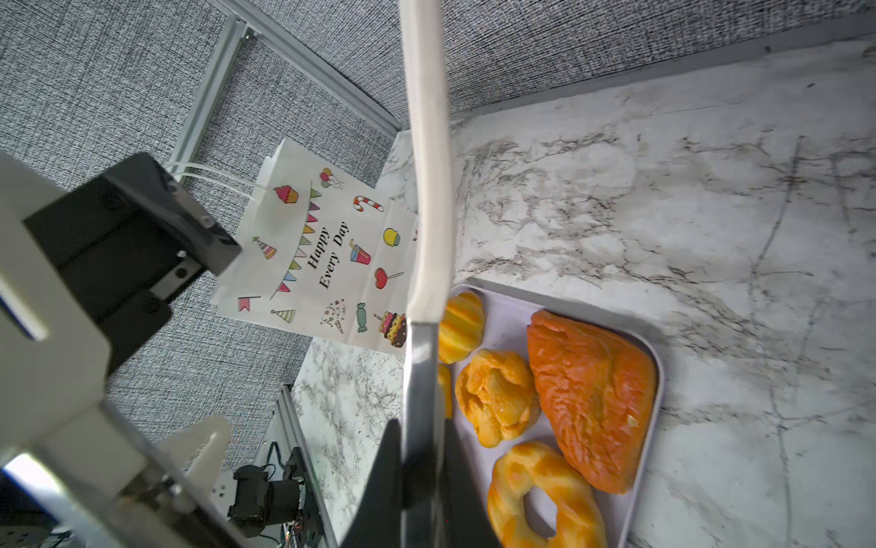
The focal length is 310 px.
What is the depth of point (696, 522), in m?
0.21
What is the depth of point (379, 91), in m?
0.73
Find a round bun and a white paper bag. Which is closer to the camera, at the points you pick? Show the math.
Round bun: at (530, 466), depth ≈ 27.6 cm
White paper bag: at (317, 278), depth ≈ 39.7 cm
Compare the depths: 27.6 < 39.7
Closer: round bun
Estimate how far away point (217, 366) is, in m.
0.76
